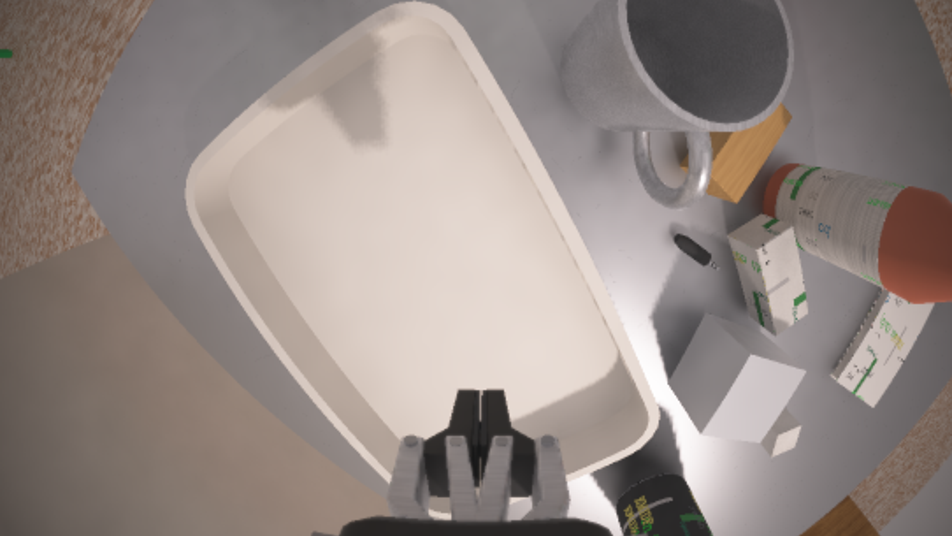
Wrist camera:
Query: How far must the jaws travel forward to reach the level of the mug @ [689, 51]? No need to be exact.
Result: About 0.08 metres, forward only.
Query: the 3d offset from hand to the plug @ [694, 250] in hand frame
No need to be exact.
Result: The move is 0.14 metres to the right, 0.04 metres up and 0.10 metres forward.
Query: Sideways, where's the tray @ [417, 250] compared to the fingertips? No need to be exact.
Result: About 0.04 metres to the left.
